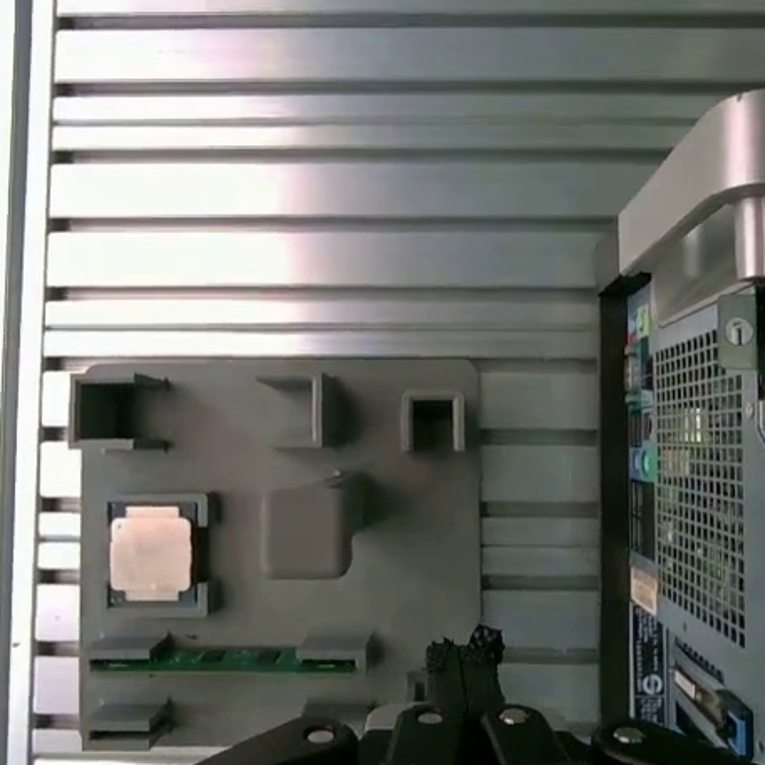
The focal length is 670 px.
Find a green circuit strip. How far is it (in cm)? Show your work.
Location: (231, 660)
Opposite edges: (94, 661), (325, 661)
Span in the image = 325 − 94 = 231 px
True span ≈ 11.9 cm
Distance = focal length × true span / span in the image = 670 × 11.9 / 231 = 34.5 cm
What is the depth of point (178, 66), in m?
0.378
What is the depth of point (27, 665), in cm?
36.6
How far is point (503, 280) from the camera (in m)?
0.369
